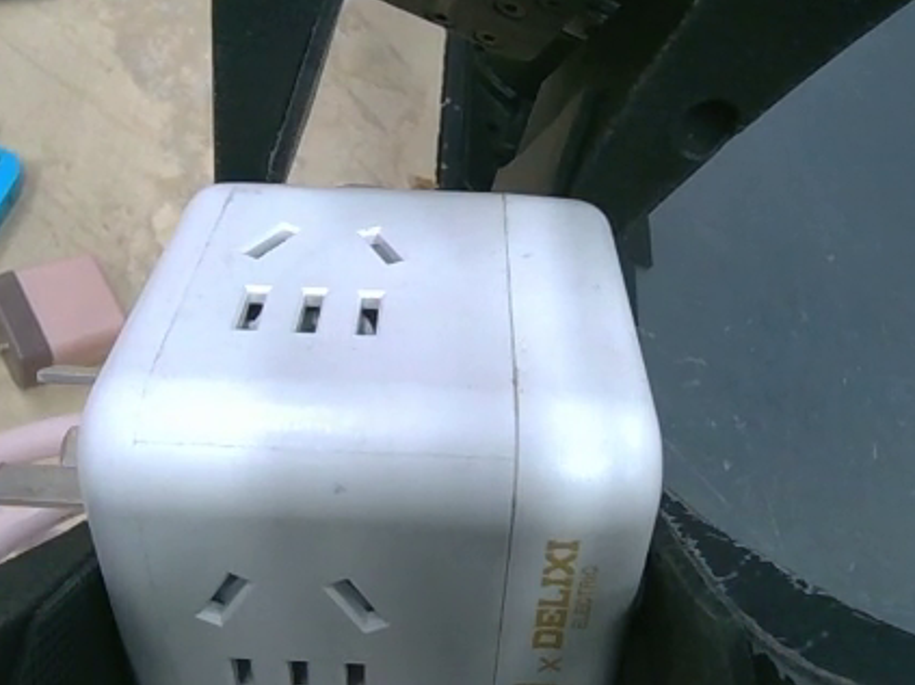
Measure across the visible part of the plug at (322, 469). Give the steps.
Physical size ≈ 5.6 cm
Edge pixels: (76, 458), (658, 485)
Size in the image = √((658 - 76)² + (485 - 458)²) = 583 px
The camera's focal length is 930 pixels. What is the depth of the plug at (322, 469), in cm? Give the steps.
Distance = focal length · physical size / size in the image = 930 · 5.6 / 583 = 8.9 cm
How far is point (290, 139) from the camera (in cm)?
13.3
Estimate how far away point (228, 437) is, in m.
0.087
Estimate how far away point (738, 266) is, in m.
0.537
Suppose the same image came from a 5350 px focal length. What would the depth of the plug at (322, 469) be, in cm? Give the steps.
Distance = focal length · physical size / size in the image = 5350 · 5.6 / 583 = 51.4 cm
